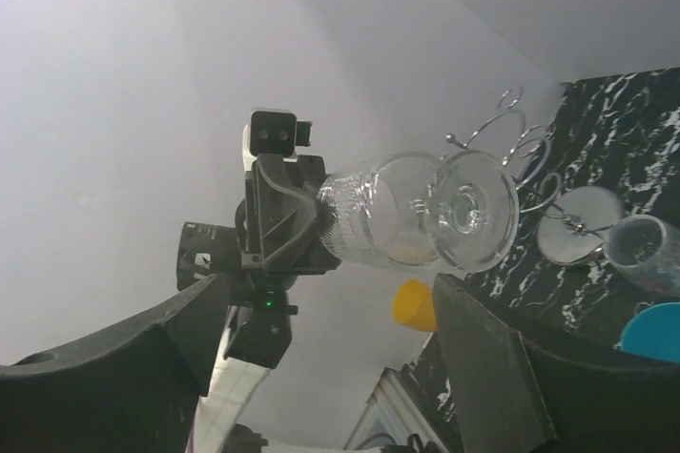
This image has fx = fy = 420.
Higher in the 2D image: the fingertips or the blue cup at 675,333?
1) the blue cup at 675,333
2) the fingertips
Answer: 2
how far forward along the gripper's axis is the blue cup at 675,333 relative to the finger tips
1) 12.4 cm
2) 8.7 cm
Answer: 2
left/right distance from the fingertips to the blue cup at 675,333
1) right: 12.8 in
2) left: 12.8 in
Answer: 1
